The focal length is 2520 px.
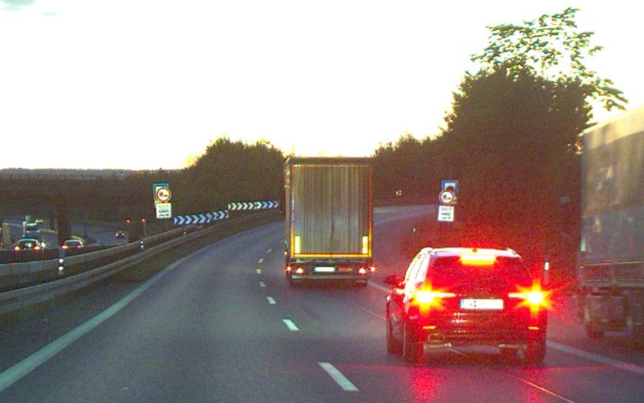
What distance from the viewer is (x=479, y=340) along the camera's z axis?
30192 millimetres

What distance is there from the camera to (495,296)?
30011mm

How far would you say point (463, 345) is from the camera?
99.2ft

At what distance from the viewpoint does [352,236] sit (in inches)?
2990

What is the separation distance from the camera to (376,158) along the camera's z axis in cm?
7575

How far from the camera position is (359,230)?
75958 millimetres

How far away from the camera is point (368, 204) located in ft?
249
